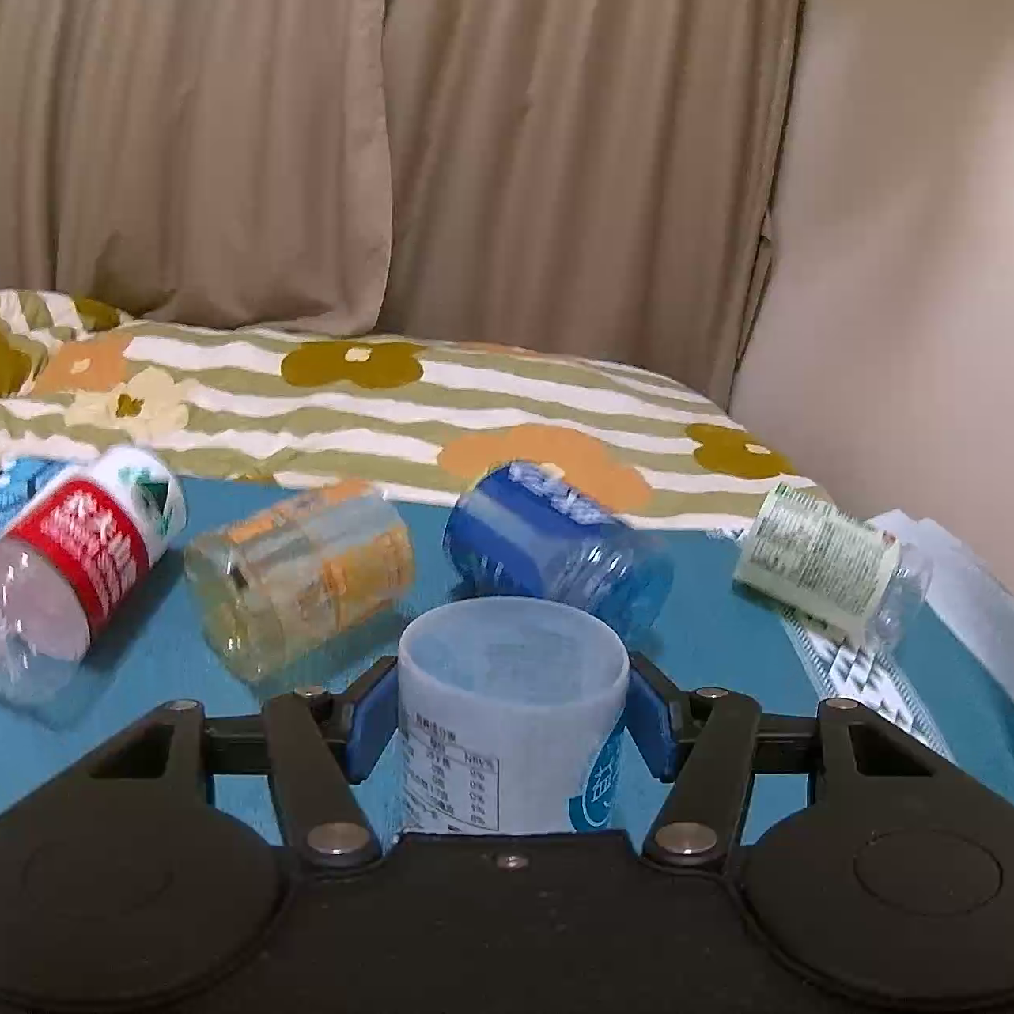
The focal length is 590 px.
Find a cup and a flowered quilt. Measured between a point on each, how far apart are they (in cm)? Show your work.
Cup: at (513, 686), depth ~ 12.2 cm
Flowered quilt: at (60, 376), depth ~ 85.0 cm
Difference in the image plane ~ 91.9 cm
Depth difference = 85.0 - 12.2 = 72.8 cm
Total distance = sqrt(difference in the image plane**2 + depth difference**2) = sqrt(91.9**2 + 72.8**2) = 117.2 cm
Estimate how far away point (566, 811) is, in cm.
11.8
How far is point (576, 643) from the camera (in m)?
0.132
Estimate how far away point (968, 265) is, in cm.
63.1
